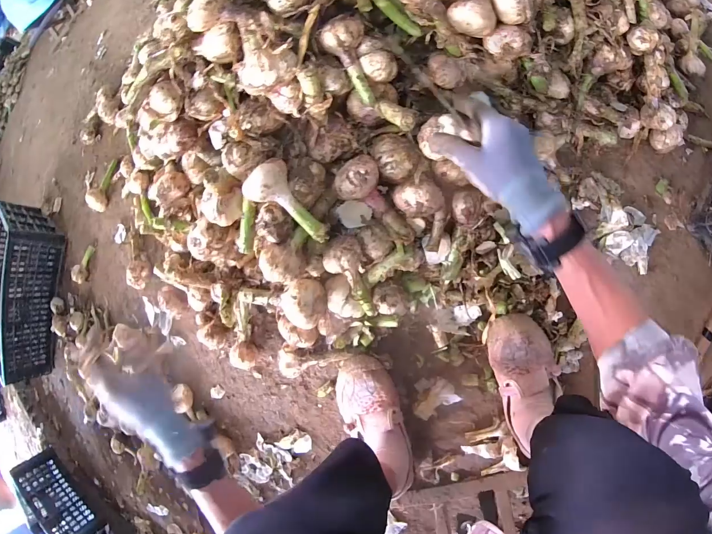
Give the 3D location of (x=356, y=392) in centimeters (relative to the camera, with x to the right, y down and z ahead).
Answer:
(-0.4, 18.2, 49.4)

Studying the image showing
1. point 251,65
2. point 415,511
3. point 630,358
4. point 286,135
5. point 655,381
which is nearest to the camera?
point 655,381

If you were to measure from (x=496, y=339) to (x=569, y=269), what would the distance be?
0.689 ft

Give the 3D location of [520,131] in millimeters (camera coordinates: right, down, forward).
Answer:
(140, -124, 270)

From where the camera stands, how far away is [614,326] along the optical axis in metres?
0.245

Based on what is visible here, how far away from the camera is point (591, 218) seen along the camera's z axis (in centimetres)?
45.5

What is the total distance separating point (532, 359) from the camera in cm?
43.5

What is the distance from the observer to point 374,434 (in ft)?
1.517

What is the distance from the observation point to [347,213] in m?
0.417

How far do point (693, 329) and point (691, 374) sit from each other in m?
0.356

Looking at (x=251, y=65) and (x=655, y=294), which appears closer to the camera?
(x=251, y=65)

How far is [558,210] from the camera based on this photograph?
0.265 meters

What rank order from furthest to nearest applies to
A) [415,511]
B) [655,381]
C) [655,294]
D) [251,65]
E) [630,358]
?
[415,511], [655,294], [251,65], [630,358], [655,381]

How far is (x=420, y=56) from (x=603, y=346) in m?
0.398

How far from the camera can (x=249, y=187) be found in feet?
1.161

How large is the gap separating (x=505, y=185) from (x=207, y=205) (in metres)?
0.325

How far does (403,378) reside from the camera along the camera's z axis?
51.5 centimetres

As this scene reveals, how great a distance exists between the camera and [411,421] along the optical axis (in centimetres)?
51.2

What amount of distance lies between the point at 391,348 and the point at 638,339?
1.151 feet

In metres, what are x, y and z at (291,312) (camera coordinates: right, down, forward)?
(-0.083, 0.056, 0.440)

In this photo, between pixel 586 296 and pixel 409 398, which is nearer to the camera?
pixel 586 296

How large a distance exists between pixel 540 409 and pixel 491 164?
35.4cm
